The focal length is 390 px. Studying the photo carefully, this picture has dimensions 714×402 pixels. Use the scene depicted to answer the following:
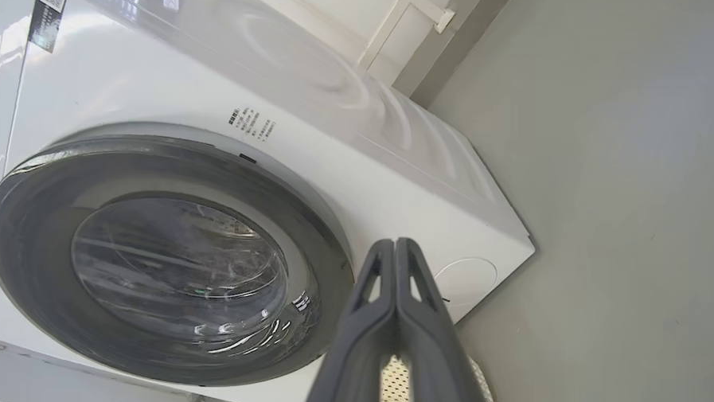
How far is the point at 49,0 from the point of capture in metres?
0.319

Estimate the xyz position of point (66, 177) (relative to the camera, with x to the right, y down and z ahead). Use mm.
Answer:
(-269, -22, 374)

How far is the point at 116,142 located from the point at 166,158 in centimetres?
4.5

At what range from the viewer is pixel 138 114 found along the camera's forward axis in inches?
14.77

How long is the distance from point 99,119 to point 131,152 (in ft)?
0.164

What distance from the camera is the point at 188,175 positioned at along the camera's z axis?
1.242 ft

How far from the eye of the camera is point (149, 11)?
0.366 m

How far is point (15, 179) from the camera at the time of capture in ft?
1.197

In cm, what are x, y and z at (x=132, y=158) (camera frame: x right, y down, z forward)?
(-20.4, -3.9, 36.6)

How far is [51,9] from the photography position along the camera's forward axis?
32.3 centimetres

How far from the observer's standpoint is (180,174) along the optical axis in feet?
1.238

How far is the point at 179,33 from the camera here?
372mm

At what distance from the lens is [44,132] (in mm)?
373

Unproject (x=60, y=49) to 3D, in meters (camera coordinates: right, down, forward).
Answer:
(-0.256, -0.130, 0.340)
